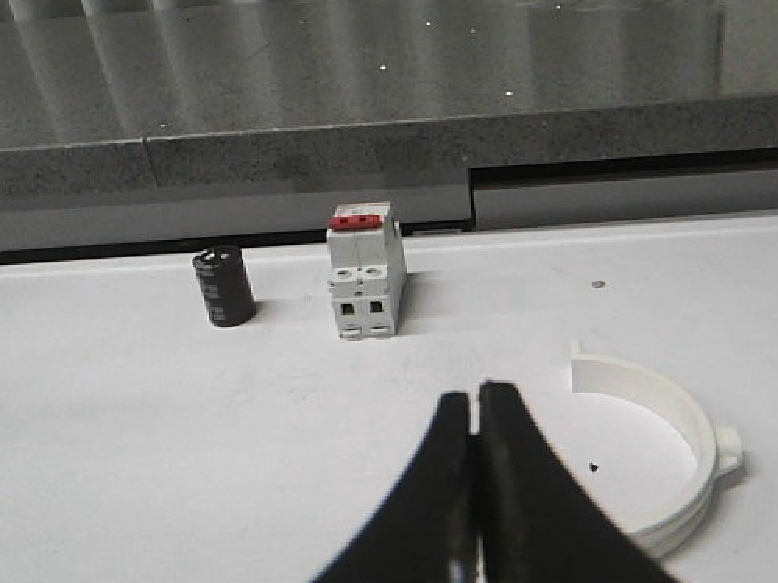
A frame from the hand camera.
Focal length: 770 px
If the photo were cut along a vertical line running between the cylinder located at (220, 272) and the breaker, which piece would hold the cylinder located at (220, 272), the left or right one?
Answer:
left
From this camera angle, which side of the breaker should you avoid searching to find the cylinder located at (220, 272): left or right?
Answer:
right
